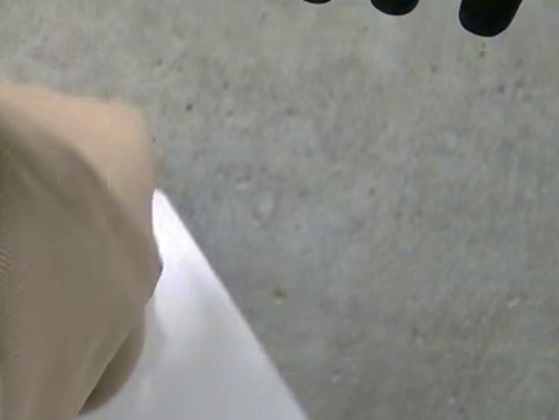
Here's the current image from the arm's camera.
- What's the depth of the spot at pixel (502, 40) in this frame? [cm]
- 58.3 centimeters
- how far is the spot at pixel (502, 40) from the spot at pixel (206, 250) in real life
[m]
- 0.331 meters
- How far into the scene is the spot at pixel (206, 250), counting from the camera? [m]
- 0.547 meters
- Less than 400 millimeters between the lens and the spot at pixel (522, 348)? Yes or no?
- no
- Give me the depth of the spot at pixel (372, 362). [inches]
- 25.3 inches
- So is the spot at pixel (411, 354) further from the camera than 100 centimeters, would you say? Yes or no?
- no
